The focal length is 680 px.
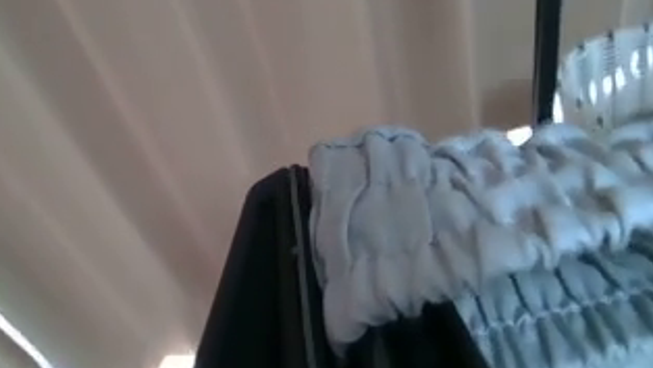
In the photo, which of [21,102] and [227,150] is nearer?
[21,102]

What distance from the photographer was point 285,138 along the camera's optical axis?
0.933 meters

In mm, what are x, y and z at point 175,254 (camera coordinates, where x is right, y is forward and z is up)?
(-214, 928, -99)

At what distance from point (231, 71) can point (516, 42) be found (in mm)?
523

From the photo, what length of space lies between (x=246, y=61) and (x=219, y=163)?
0.137 m

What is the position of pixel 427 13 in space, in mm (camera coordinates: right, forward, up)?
(136, 956, 235)

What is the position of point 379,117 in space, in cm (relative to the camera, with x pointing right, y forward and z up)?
(7.5, 100.9, 9.8)

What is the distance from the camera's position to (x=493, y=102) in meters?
1.155

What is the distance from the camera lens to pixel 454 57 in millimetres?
1033

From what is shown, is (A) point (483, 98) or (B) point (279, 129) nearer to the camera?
(B) point (279, 129)

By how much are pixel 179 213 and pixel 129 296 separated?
0.145 m

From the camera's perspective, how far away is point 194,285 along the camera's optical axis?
3.208 feet

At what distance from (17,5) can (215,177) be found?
33.4cm

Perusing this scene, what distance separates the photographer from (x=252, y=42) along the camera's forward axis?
0.818m

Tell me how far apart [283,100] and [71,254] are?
34.5 centimetres

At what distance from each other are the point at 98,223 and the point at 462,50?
0.588 meters

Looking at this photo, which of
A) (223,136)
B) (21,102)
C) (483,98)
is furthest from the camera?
(483,98)

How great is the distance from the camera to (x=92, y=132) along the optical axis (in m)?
0.757

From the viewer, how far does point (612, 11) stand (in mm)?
1241

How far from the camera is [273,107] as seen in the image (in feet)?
2.926

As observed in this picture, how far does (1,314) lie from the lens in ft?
2.611

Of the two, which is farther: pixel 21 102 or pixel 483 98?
pixel 483 98

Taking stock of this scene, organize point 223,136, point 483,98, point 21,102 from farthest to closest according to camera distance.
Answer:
point 483,98
point 223,136
point 21,102
